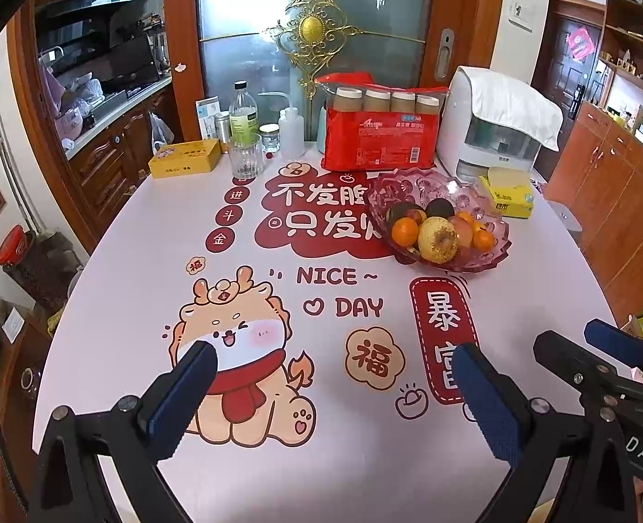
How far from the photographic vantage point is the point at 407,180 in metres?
0.525

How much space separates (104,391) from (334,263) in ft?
1.356

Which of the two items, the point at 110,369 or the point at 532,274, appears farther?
the point at 532,274

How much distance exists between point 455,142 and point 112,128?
5.358ft

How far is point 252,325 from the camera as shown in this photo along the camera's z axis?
0.371 metres

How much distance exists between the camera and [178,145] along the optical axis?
643 mm

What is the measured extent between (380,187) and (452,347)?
0.991ft

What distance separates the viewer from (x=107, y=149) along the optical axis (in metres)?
1.113

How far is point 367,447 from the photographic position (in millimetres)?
268

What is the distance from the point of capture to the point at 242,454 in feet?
0.848

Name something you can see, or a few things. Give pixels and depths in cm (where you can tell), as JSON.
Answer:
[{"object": "pink scalloped glass fruit bowl", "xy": [442, 192]}, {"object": "yellow rectangular tin", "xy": [185, 158], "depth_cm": 59.5}, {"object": "white printed bench", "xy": [250, 481], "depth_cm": 23.7}, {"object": "clear ribbed drinking glass", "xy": [244, 156]}]

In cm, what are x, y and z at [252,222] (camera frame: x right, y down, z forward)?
(-12.7, -7.2, 50.8)

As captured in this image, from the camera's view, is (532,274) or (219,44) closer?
(532,274)

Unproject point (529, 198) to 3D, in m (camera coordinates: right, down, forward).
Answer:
(0.479, -0.148, 0.513)

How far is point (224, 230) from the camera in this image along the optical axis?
49.4 cm

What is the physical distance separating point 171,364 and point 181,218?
303 millimetres

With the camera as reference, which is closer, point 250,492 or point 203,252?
point 250,492

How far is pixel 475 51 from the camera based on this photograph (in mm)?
492
